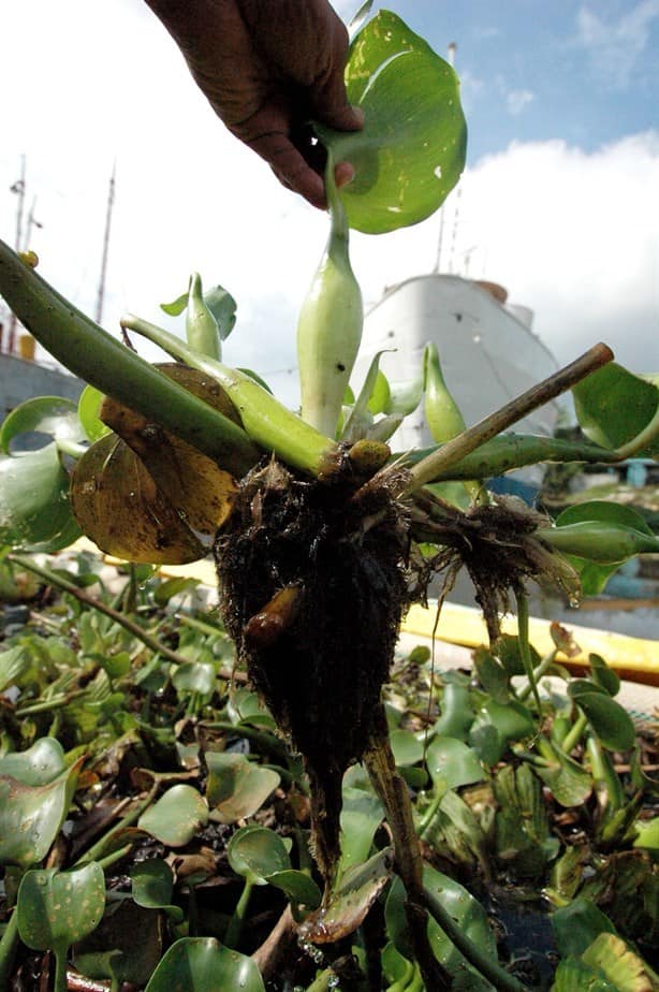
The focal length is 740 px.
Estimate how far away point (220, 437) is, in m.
0.374
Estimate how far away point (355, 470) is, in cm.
35.6
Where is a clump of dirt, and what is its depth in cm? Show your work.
Position in the image: (315, 615)
Endpoints: (305, 480), (331, 879)
Span in the image = √((331 - 305)² + (879 - 480)²) = 400 px
Physical span ≈ 19.9 cm
Depth = focal length · physical span / span in the image = 740 · 19.9 / 400 = 36.8 cm
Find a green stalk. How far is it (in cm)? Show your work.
Position in the image: (330, 322)
Endpoints: (321, 432), (330, 152)
Span in the image = √((330 - 321)² + (432 - 152)²) = 280 px
Physical span ≈ 17.1 cm
Depth = focal length · physical span / span in the image = 740 · 17.1 / 280 = 45.2 cm
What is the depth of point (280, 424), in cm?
37.6
